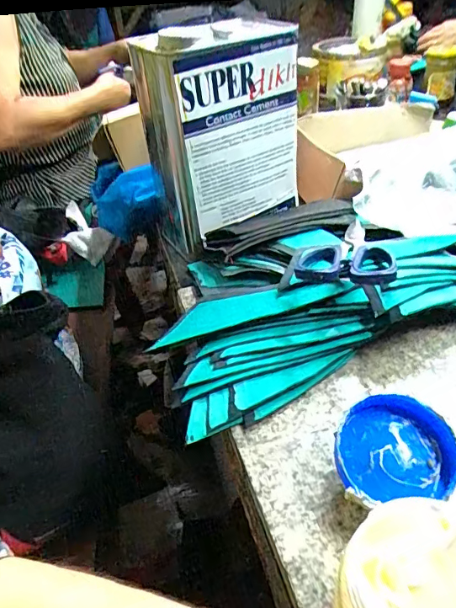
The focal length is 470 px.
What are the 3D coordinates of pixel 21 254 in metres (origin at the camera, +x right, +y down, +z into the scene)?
(-0.312, -0.074, 0.711)

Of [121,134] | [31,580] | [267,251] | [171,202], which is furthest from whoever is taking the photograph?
[121,134]

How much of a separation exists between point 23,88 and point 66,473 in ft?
3.116

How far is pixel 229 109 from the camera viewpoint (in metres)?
0.488

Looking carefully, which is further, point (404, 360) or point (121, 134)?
point (121, 134)

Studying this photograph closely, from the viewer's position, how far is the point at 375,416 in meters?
0.316

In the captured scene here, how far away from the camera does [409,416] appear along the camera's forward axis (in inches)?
12.19

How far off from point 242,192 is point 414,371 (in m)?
0.277

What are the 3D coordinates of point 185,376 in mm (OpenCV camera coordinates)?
(-36, 61, 396)

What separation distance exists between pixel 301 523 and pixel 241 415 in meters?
0.088

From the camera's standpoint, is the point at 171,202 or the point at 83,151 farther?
the point at 83,151

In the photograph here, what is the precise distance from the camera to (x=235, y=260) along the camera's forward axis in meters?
0.488

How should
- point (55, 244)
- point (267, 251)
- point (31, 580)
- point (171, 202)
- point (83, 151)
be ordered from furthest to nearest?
1. point (83, 151)
2. point (55, 244)
3. point (171, 202)
4. point (267, 251)
5. point (31, 580)

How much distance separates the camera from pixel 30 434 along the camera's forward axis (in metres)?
0.529

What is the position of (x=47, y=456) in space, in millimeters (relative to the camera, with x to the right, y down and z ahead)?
(-202, 171, 527)

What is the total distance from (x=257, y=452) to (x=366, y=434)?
7.8 cm

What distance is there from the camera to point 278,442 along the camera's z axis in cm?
34.6

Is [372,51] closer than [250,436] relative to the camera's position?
No

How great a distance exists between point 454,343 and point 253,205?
0.895 ft

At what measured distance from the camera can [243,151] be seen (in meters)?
0.518

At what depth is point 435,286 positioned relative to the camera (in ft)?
1.349

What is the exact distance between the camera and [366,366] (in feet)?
1.304

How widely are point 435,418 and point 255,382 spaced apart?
13.3cm
